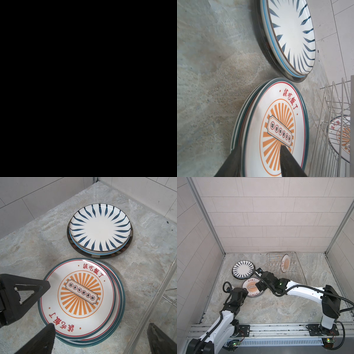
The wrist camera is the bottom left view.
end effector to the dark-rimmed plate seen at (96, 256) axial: 0.221 m.
